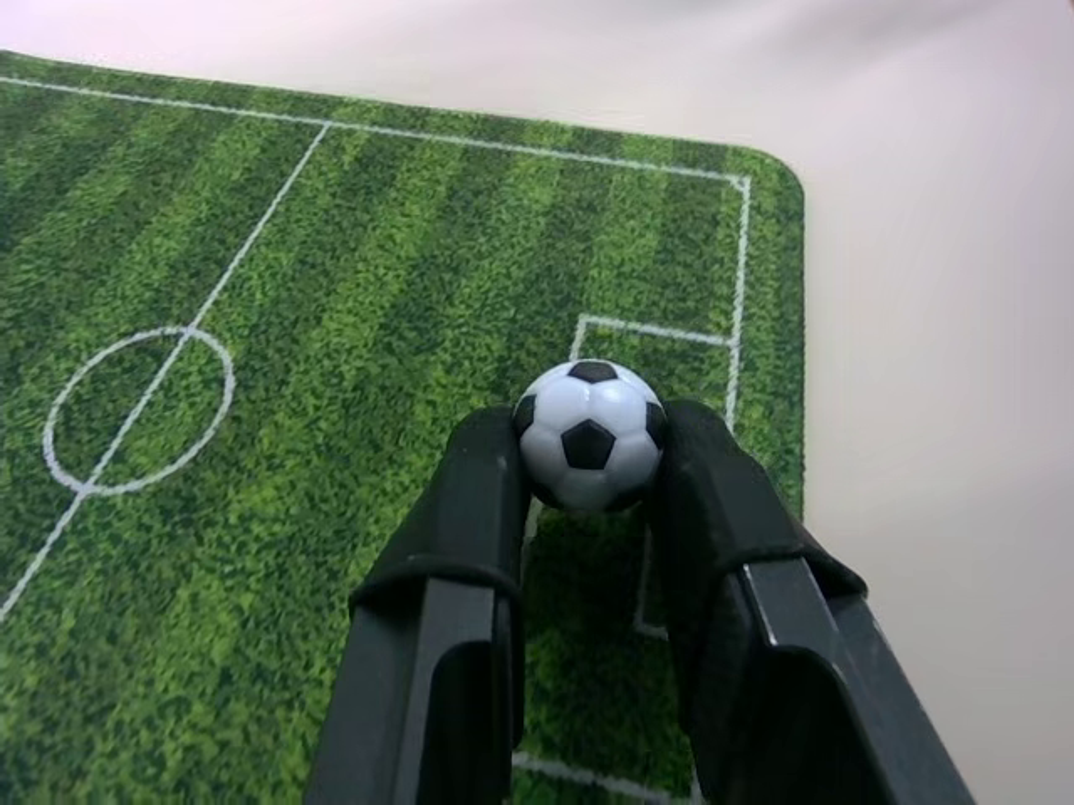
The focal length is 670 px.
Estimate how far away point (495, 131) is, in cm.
17.8
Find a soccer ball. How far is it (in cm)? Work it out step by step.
Location: (591, 423)
Endpoints: (589, 361), (589, 510)
Size in pixels = 510 - 361 = 149 px
True size ≈ 2.0 cm
Depth = focal length · true size / size in pixels = 670 · 2.0 / 149 = 9.0 cm
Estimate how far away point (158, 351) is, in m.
0.139
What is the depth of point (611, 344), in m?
0.135
